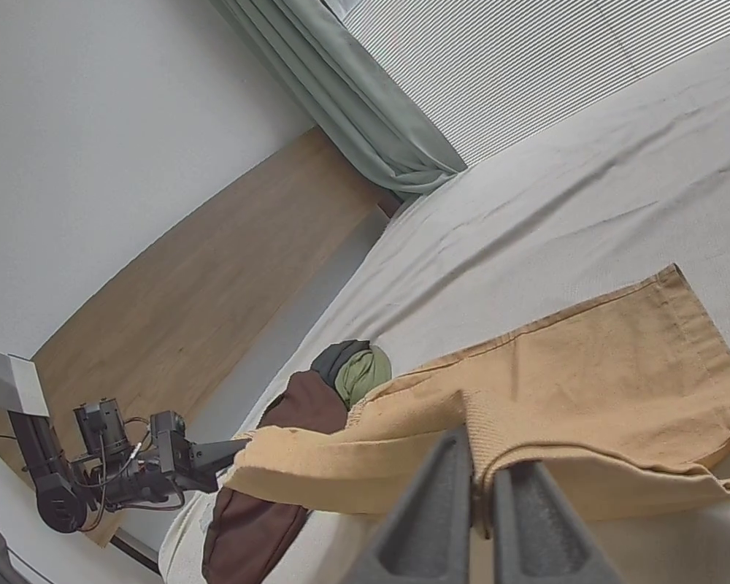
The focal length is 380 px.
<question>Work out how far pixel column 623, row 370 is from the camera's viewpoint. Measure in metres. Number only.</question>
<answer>0.290</answer>
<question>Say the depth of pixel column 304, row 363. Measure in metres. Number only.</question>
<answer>0.952</answer>
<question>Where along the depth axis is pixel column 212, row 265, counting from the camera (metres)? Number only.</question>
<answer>1.110</answer>
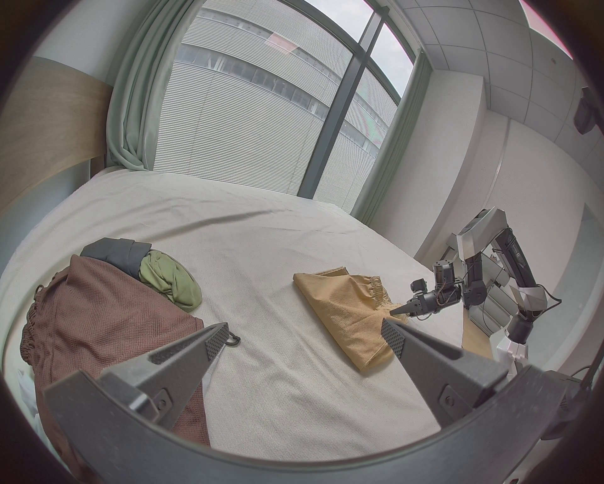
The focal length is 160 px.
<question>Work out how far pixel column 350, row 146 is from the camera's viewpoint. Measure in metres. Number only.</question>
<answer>1.503</answer>
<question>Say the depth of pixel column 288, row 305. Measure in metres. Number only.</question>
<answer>0.331</answer>
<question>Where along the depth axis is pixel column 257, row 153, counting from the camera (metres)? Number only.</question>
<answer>1.152</answer>
